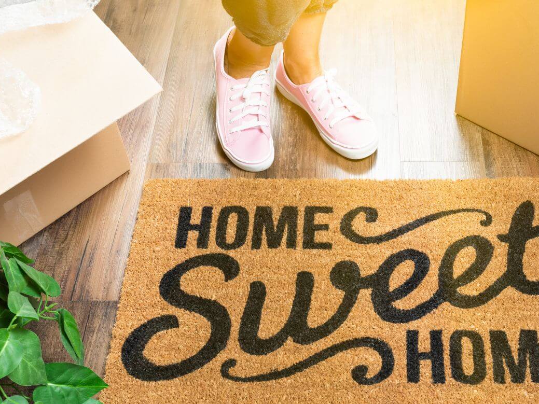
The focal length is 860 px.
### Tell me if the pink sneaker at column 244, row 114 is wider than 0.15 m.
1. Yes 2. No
2.

